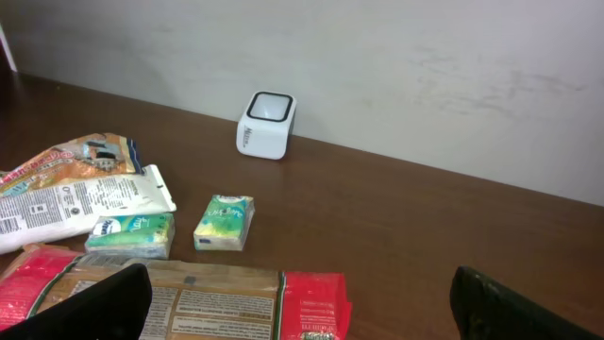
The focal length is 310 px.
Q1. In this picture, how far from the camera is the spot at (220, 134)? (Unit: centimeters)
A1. Estimated at 62.9cm.

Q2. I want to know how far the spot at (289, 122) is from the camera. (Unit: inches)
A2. It's 21.4in away.

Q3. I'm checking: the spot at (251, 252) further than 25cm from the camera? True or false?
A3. True.

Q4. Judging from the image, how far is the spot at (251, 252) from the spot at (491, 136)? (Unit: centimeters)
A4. ~47.6cm

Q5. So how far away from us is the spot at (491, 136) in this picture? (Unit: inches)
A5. Roughly 21.7in.

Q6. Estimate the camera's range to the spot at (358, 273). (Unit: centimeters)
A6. Around 33.6cm.

